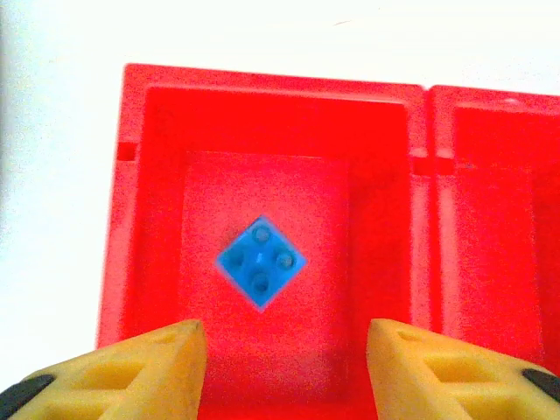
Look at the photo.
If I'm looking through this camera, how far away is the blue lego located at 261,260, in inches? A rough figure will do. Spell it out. Six inches
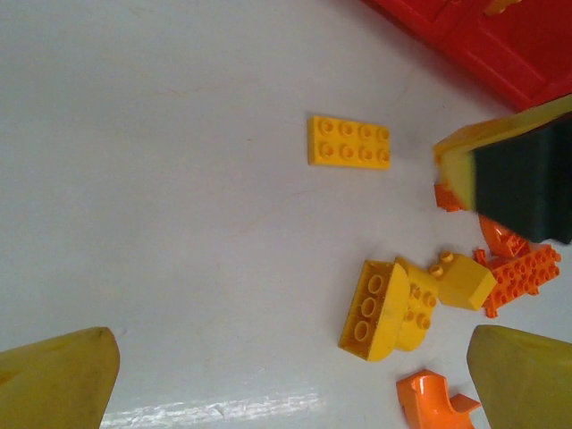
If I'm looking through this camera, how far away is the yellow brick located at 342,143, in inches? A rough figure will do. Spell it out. Nine inches
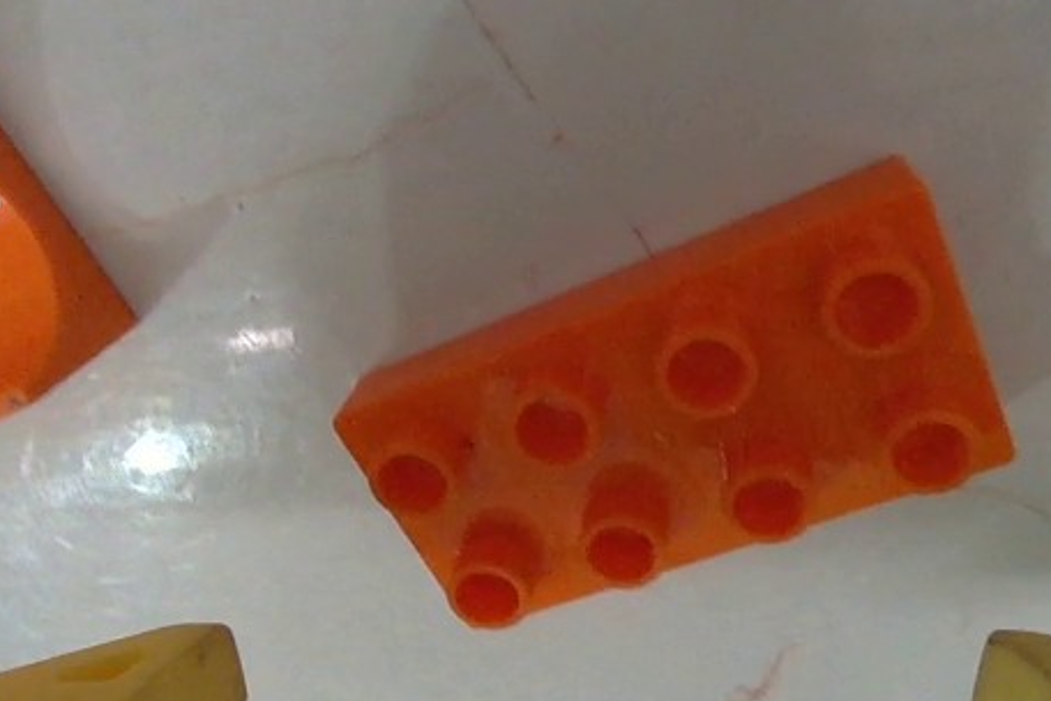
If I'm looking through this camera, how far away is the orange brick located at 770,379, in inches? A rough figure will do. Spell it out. Three inches
